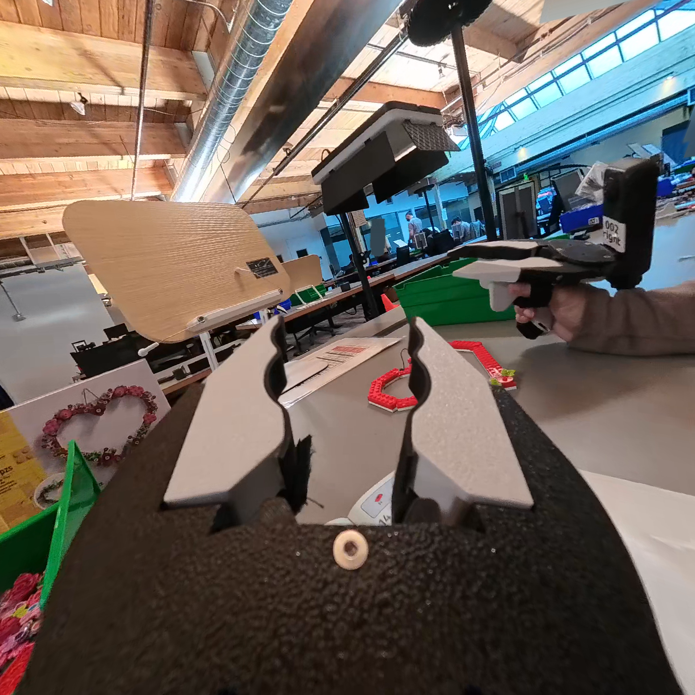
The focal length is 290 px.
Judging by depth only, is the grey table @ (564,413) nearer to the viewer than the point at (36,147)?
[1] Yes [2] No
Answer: [1]
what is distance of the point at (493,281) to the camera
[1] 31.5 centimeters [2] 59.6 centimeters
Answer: [1]
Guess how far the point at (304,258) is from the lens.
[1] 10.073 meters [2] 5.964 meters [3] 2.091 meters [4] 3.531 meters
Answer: [3]
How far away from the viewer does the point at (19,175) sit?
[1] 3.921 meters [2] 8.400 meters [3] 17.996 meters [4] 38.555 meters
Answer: [1]
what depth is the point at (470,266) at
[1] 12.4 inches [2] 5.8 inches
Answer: [1]
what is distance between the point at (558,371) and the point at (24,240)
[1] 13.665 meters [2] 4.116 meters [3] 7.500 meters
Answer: [3]
